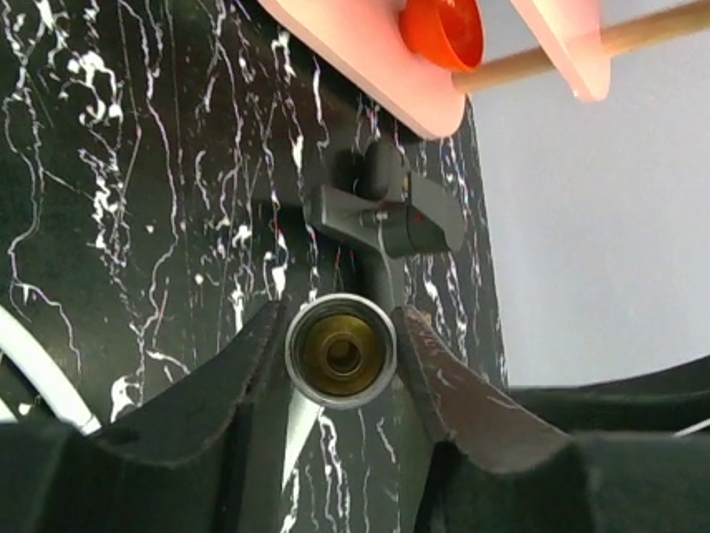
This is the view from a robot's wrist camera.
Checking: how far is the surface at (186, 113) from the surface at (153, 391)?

Looks like 7.2 in.

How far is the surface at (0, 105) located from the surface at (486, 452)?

They're about 13.3 in apart.

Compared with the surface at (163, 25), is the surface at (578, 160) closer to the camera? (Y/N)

N.

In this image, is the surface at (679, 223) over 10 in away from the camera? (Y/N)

Y.

